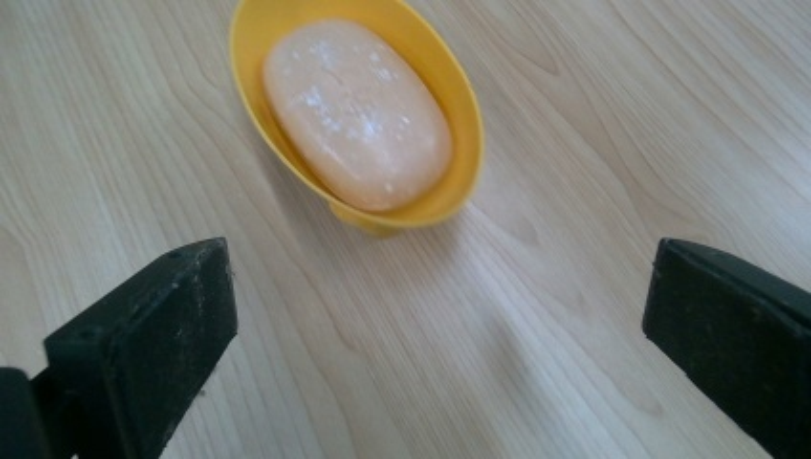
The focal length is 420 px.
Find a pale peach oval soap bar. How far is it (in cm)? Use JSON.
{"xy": [358, 113], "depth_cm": 16.0}
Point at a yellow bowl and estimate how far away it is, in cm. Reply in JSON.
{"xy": [406, 39], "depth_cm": 17.8}
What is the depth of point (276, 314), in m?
0.186
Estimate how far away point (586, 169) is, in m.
0.195
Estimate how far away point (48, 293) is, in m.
0.196
